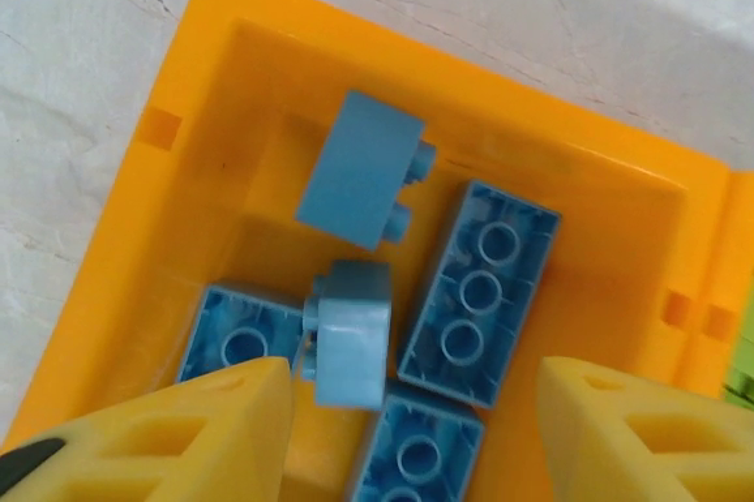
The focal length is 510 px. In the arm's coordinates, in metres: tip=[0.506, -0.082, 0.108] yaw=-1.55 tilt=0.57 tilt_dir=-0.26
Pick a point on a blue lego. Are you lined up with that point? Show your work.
Blue lego: pixel (485, 274)
Spot straight below the gripper: (389, 346)
Offset right in the image ≈ 0.033 m
Offset up in the image ≈ 0.015 m
Image right, in the arm's axes = (cos(yaw), sin(yaw)) = (cos(-1.55), sin(-1.55)) = (0.021, -1.000)
Image up, in the arm's axes = (-sin(yaw), cos(yaw)) = (1.000, 0.021)
Move = offset right × image right + offset up × image up = 0.033 × (0.021, -1.000) + 0.015 × (1.000, 0.021) = (0.016, -0.033) m
New position = tip + move = (0.506, -0.082) + (0.016, -0.033) = (0.522, -0.115) m
Length of the move = √(0.016² + (-0.033)²) = 0.037 m
Lined up (within 0.02 m)? 0.037 ≥ 0.02, so no
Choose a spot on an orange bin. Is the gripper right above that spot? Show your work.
Orange bin: pixel (262, 64)
Spot straight below the gripper: (389, 346)
Offset right in the image ≈ -0.031 m
Offset up in the image ≈ 0.067 m
Image right, in the arm's axes = (cos(yaw), sin(yaw)) = (cos(-1.55), sin(-1.55)) = (0.021, -1.000)
Image up, in the arm's axes = (-sin(yaw), cos(yaw)) = (1.000, 0.021)
Move = offset right × image right + offset up × image up = -0.031 × (0.021, -1.000) + 0.067 × (1.000, 0.021) = (0.066, 0.032) m
New position = tip + move = (0.506, -0.082) + (0.066, 0.032) = (0.572, -0.050) m
Length of the move = √(0.066² + 0.032²) = 0.073 m
Lined up (within 0.02 m)? 0.073 ≥ 0.02, so no
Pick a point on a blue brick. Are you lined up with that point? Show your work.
Blue brick: pixel (419, 453)
Spot straight below the gripper: (389, 346)
Offset right in the image ≈ 0.013 m
Offset up in the image ≈ -0.038 m
Image right, in the arm's axes = (cos(yaw), sin(yaw)) = (cos(-1.55), sin(-1.55)) = (0.021, -1.000)
Image up, in the arm's axes = (-sin(yaw), cos(yaw)) = (1.000, 0.021)
Move = offset right × image right + offset up × image up = 0.013 × (0.021, -1.000) + (-0.038) × (1.000, 0.021) = (-0.038, -0.014) m
New position = tip + move = (0.506, -0.082) + (-0.038, -0.014) = (0.468, -0.096) m
Length of the move = √((-0.038)² + (-0.014)²) = 0.040 m
Lined up (within 0.02 m)? 0.040 ≥ 0.02, so no
